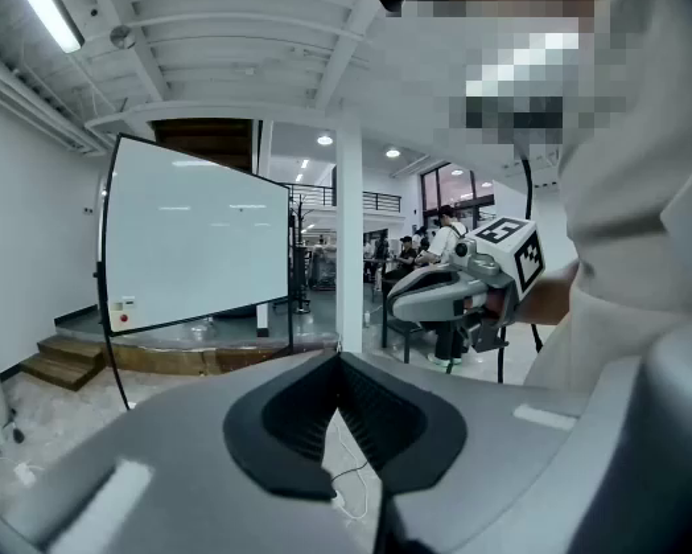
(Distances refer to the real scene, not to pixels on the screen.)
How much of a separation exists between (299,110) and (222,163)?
4.106 ft

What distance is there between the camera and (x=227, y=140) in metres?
1.981

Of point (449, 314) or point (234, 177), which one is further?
point (234, 177)

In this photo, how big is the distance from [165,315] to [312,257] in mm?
3804

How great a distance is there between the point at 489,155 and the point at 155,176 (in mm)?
4456

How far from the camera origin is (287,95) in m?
1.572

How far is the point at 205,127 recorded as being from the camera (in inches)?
65.70

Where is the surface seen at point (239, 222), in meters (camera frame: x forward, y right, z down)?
(1.127, -0.670, -0.333)

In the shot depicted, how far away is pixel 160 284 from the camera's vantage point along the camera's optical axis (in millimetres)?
747

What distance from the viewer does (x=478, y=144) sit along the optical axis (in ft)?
8.264

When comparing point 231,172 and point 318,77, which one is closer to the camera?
point 231,172

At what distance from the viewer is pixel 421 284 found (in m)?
0.241

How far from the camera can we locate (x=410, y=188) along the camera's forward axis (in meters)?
6.748

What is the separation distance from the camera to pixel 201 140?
6.030ft

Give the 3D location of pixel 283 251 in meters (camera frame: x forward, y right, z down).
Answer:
(1.507, -0.492, -0.193)

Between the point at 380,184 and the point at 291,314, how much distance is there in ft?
20.137

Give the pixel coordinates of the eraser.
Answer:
(120, 312)
